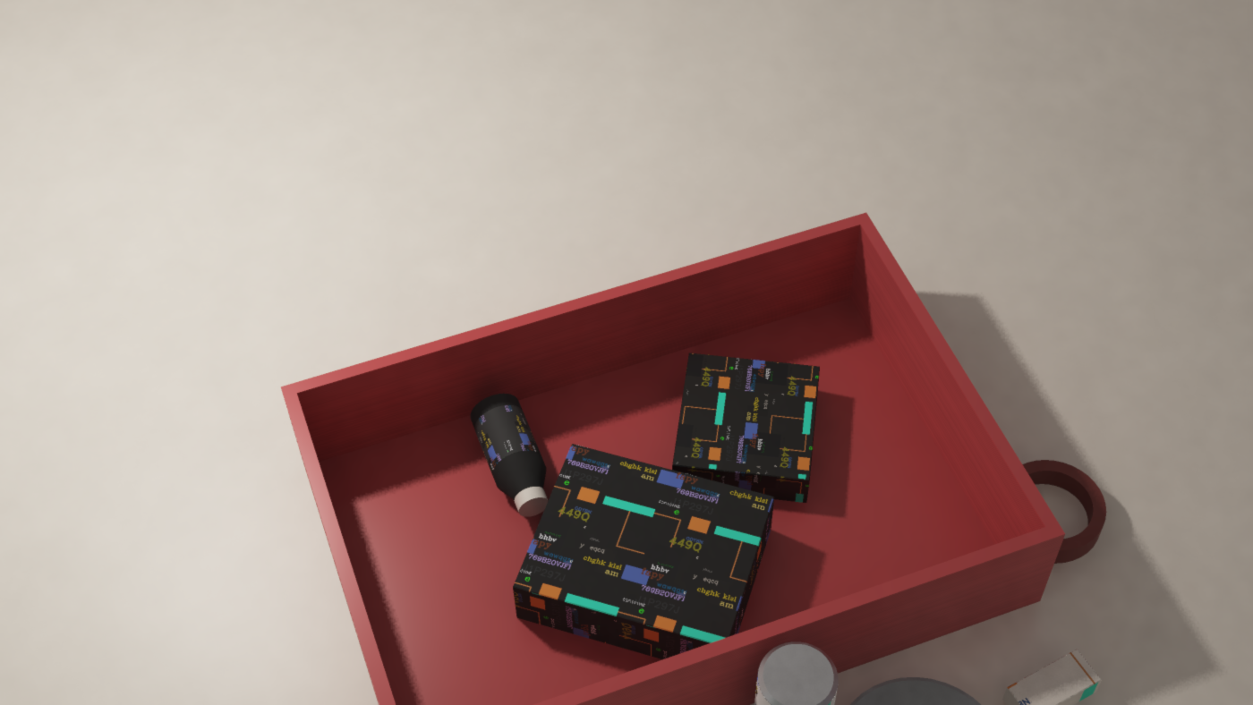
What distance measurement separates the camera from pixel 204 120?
6.430 ft

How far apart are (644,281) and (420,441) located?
0.274 m

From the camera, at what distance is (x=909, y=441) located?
65.95 inches

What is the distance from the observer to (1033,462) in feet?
5.358

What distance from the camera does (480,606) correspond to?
1.571 meters

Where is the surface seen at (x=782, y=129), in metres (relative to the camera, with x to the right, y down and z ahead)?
(0.178, -0.255, 1.939)

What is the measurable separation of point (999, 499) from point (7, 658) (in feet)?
3.008

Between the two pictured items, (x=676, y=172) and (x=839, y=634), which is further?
(x=676, y=172)

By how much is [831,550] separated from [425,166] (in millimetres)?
654

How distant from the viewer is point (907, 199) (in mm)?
1873

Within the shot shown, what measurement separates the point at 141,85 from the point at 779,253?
0.815 metres

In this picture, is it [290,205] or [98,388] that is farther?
[290,205]

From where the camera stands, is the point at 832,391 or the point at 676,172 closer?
the point at 832,391

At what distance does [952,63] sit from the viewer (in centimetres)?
200.0

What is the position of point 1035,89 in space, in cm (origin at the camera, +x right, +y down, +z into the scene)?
(47.5, -30.6, 197.3)

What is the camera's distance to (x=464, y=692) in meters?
1.519

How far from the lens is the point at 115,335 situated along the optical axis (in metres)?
1.772
